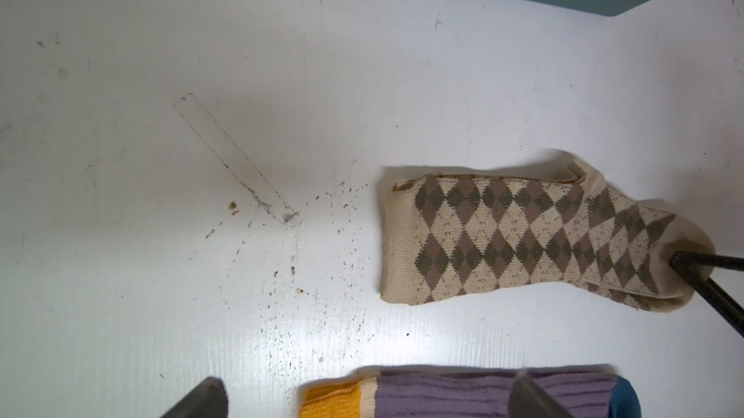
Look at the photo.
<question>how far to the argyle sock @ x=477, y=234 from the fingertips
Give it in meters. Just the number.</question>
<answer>0.158</answer>
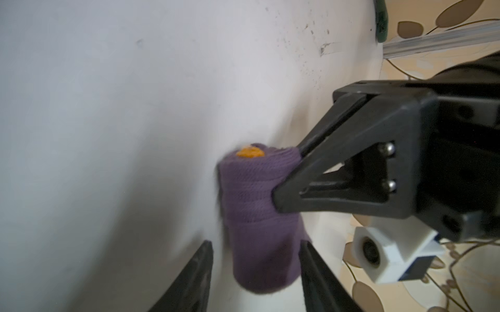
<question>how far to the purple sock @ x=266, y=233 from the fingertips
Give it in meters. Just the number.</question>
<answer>0.014</answer>
